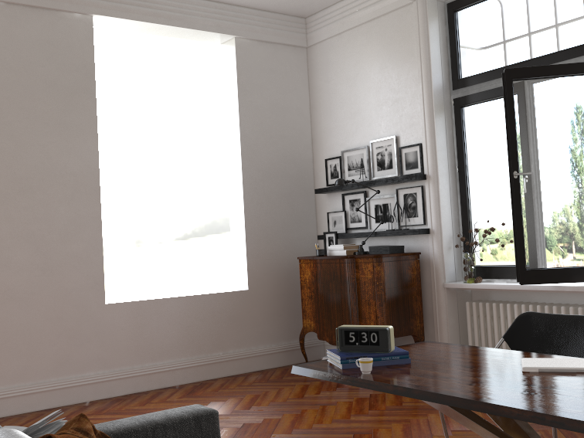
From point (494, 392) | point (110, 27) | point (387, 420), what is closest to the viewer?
point (494, 392)

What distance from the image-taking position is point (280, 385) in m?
6.58

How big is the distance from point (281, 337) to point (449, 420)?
283cm

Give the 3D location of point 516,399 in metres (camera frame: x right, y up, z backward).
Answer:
(0.82, -0.66, -2.56)

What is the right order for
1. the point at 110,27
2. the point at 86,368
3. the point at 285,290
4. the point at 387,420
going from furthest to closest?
the point at 285,290 → the point at 110,27 → the point at 86,368 → the point at 387,420

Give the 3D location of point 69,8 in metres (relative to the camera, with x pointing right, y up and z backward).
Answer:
(-2.09, 1.99, -6.32)

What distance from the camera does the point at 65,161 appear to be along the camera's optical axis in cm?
625

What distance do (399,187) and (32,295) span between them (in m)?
3.68

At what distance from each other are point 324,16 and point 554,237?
3.70m

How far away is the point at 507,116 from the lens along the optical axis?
567 centimetres

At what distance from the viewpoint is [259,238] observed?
754 centimetres

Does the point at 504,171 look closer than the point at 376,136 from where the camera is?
Yes

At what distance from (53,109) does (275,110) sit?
2564mm

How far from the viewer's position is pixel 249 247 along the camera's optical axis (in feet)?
24.4

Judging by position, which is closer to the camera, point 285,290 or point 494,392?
point 494,392

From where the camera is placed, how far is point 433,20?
671 centimetres

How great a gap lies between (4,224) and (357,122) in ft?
12.3

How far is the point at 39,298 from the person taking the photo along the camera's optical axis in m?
6.03

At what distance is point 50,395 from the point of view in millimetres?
6028

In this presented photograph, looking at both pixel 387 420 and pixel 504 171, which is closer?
pixel 387 420

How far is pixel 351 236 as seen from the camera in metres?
7.34

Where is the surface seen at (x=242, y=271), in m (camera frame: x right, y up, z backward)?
(-0.54, -0.57, -7.48)

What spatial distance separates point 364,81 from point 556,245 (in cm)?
278
